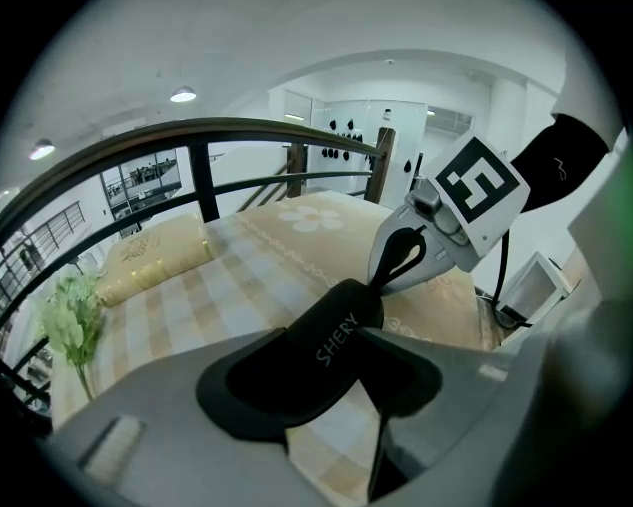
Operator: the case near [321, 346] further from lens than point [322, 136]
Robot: no
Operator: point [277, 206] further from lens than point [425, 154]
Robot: no
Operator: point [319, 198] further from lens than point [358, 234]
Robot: yes
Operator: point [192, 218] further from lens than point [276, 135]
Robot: no
